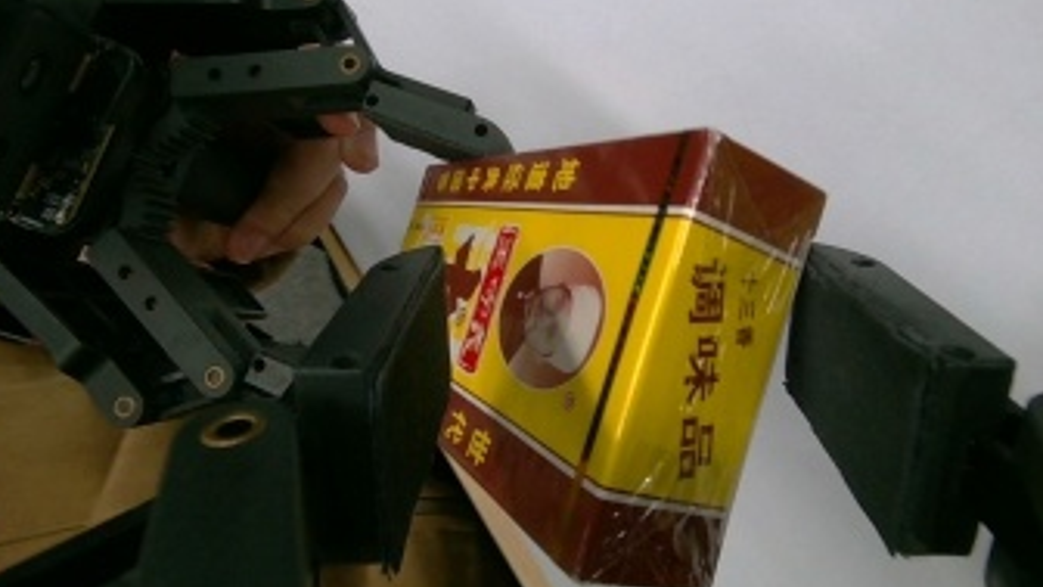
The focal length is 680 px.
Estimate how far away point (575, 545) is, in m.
0.086
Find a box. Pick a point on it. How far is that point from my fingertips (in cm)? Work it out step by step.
Where the fingertips would meet: at (617, 285), depth ≈ 11.2 cm
Box: at (625, 243), depth ≈ 9.7 cm
Forward = object depth - fingertip depth = 9.7 - 11.2 = -1.5 cm
Right of the fingertips ≈ 0.0 cm
Down from the fingertips ≈ -0.7 cm
Straight-line distance = sqrt(forward^2 + right^2 + down^2) = sqrt((-1.5)^2 + 0.0^2 + (-0.7)^2) = 1.7 cm
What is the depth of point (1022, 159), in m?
0.239
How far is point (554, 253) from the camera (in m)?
0.111
